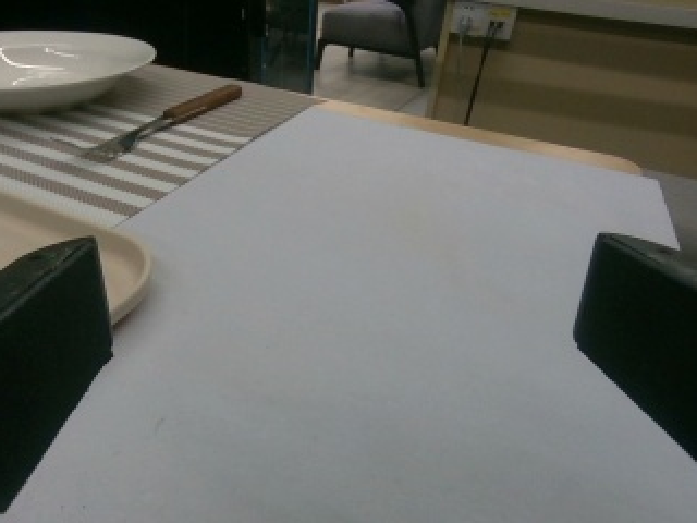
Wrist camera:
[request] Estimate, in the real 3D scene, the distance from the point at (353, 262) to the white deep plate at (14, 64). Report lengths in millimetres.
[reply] Around 424 millimetres
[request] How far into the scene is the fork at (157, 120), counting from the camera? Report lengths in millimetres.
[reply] Around 368 millimetres
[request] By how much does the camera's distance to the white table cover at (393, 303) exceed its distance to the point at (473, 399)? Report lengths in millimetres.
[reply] Around 41 millimetres
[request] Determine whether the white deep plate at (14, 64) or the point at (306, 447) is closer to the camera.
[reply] The point at (306, 447)
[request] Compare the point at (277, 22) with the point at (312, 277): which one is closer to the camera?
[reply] The point at (312, 277)
